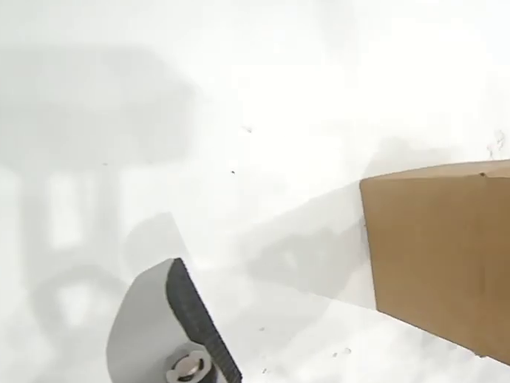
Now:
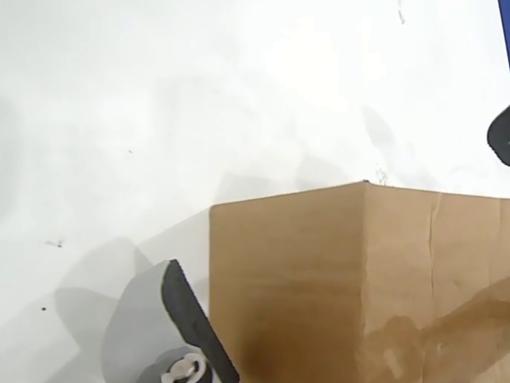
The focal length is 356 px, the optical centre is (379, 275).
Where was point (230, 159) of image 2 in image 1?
[374, 106]
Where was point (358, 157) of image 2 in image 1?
[482, 123]
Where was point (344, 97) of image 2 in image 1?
[478, 67]
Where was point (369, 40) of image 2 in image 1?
out of view
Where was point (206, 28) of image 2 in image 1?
out of view
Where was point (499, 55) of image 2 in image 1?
out of view
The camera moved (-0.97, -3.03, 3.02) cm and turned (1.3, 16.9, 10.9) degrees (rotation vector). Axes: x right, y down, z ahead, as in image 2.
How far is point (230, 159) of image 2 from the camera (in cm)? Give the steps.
Same point in image 1: (374, 106)
Lens distortion: small
Without the rotation = (374, 106) rotated by (-1.3, -16.9, -10.9) degrees = (233, 120)
Disparity in y = 120 - 159 = -39 px
Pixels from centre = 120 - 275 = -155 px
Depth = (focal length · move down - pixels from centre · move ahead) / disparity = (356 · (-3.03) - (-155) · 3.02) / (-39) = (-1078.68 - (-468.1)) / (-39) = -610.58 / (-39) = 15.7 cm
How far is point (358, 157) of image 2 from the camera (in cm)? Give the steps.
Same point in image 1: (482, 123)
Lens distortion: small
Without the rotation = (482, 123) rotated by (-1.3, -16.9, -10.9) degrees = (346, 130)
Disparity in y = 130 - 157 = -27 px
Pixels from centre = 130 - 275 = -145 px
Depth = (focal length · move down - pixels from centre · move ahead) / disparity = (356 · (-3.03) - (-145) · 3.02) / (-27) = (-1078.68 - (-437.9)) / (-27) = -640.78 / (-27) = 23.7 cm
